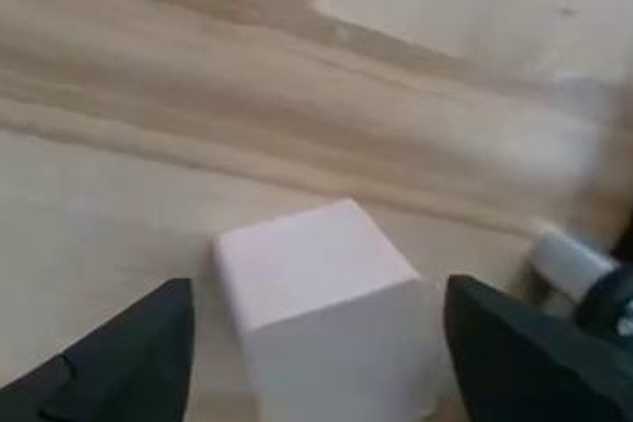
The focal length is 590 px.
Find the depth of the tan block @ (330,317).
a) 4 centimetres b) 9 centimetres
b
